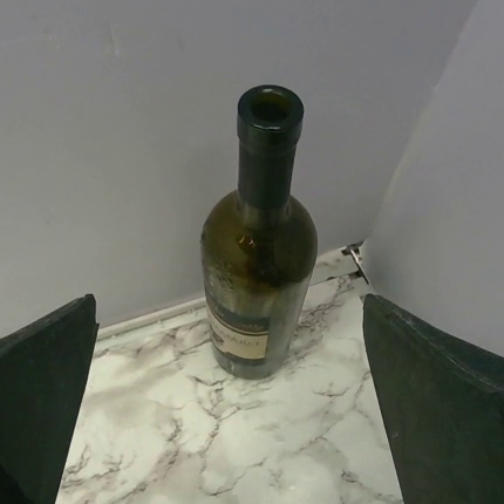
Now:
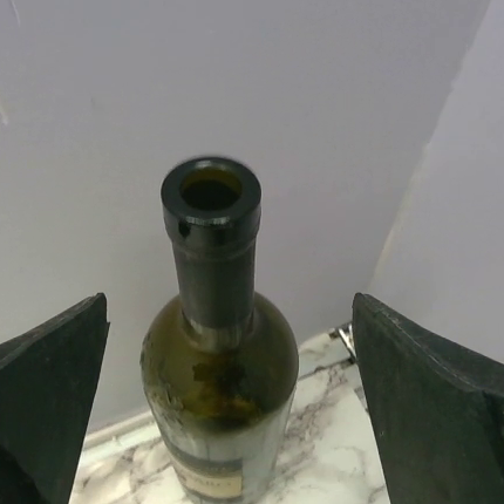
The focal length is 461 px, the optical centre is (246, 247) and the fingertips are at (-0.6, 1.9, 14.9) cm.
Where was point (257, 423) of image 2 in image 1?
[284, 289]
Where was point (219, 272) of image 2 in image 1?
[270, 166]
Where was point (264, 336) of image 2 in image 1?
[294, 223]
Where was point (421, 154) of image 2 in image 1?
[429, 94]
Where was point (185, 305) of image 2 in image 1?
[242, 190]
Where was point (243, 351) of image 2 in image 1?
[279, 230]
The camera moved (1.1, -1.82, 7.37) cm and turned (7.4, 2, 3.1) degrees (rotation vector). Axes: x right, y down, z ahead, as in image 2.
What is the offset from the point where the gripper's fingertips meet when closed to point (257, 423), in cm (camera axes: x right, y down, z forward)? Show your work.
Same point in image 1: (284, 289)
Lens distortion: small
With the camera's turn undone = (284, 289) rotated by (-7.4, -2, -3.1) degrees = (272, 348)
Disparity in y = 348 - 423 = -75 px
Pixels from centre = 348 - 247 = 101 px
Depth = (focal length · move down - pixels from centre · move ahead) / disparity = (461 · (-1.82) - 101 · 7.37) / (-75) = (-839.02 - 744.37) / (-75) = -1583.39 / (-75) = 21.1 cm
Right of the camera = (x - centre x) · depth / focal length = (257 - 246) · 21.1 / 461 = 0.5 cm
Down from the camera = (y - centre y) · depth / focal length = (423 - 247) · 21.1 / 461 = 8.1 cm
Offset = (right, down, depth) - fingertips = (0.5, 8.1, 21.1) - (-0.6, 1.9, 14.9) = (1.1, 6.2, 6.2) cm
Between the fingers? no
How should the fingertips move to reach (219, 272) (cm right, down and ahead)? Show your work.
Same point in image 1: (270, 166)
Lens distortion: small
With the camera's turn undone = (270, 166) rotated by (-7.4, -2, -3.1) degrees = (251, 226)
Disparity in y = 226 - 272 = -46 px
Pixels from centre = 226 - 247 = -21 px
Depth = (focal length · move down - pixels from centre · move ahead) / disparity = (461 · (-1.82) - (-21) · 7.37) / (-46) = (-839.02 - (-154.77)) / (-46) = -684.25 / (-46) = 14.9 cm
Right of the camera = (x - centre x) · depth / focal length = (219 - 246) · 14.9 / 461 = -0.9 cm
Down from the camera = (y - centre y) · depth / focal length = (272 - 247) · 14.9 / 461 = 0.8 cm
Offset = (right, down, depth) - fingertips = (-0.9, 0.8, 14.9) - (-0.6, 1.9, 14.9) = (-0.3, -1.1, 0.0) cm
Between the fingers? maybe
